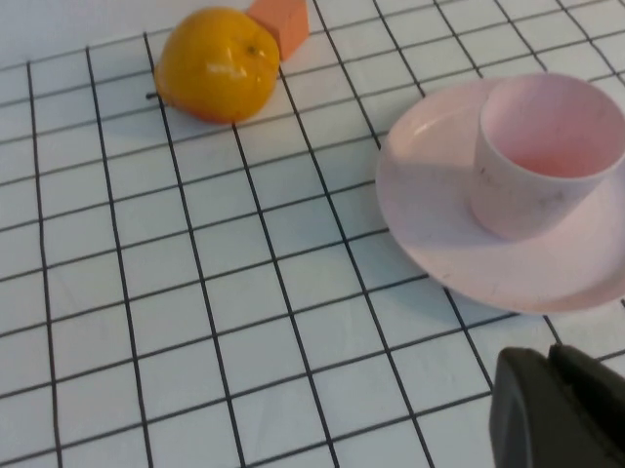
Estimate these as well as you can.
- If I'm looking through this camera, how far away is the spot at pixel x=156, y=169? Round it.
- 43cm
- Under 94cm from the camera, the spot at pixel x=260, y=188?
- Yep
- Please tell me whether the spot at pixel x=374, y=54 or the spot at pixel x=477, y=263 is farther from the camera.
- The spot at pixel x=374, y=54
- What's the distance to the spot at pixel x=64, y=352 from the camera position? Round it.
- 36cm
